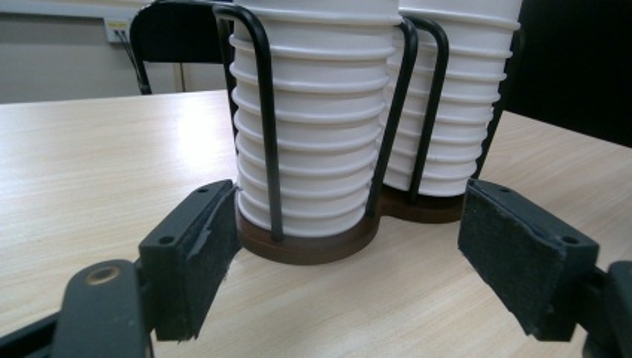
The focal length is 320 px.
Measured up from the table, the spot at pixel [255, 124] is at 8 cm.
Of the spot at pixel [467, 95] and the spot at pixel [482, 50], the spot at pixel [482, 50] is higher.
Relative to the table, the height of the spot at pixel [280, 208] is 3 cm.
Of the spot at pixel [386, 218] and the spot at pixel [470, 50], the spot at pixel [386, 218] is lower.
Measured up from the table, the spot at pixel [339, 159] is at 6 cm.
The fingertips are 7 cm off the table.
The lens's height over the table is 13 cm.
